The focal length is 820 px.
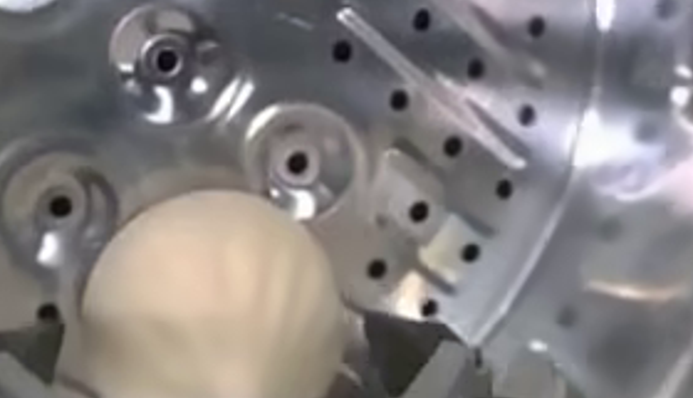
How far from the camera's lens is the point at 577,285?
0.900 ft

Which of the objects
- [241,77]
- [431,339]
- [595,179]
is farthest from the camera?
[595,179]

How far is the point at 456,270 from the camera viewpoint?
28.8 cm

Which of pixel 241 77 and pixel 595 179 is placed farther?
pixel 595 179

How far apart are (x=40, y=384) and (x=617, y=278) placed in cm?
17.4

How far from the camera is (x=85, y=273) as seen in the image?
0.236 meters

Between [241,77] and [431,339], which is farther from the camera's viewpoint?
[241,77]

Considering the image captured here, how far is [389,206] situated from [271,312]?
0.060m

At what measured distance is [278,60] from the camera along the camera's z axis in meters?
0.245

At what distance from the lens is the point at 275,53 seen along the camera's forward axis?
244mm

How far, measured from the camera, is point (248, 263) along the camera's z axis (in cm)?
23.6

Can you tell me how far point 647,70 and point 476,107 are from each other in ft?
0.169

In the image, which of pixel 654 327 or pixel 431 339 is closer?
pixel 431 339

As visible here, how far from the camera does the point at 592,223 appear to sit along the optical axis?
27.9cm

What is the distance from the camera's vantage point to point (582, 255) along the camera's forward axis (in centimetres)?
27.7

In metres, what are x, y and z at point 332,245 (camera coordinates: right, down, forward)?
(-0.005, 0.015, 0.268)

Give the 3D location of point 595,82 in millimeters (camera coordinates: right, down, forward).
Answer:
(81, -39, 289)

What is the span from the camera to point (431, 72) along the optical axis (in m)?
0.268

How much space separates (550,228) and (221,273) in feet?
0.395

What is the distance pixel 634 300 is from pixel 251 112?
0.403 feet

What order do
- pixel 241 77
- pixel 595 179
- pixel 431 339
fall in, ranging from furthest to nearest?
pixel 595 179 > pixel 241 77 > pixel 431 339

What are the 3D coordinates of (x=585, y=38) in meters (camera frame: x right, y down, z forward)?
(0.077, -0.054, 0.286)

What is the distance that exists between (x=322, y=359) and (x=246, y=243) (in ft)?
0.130
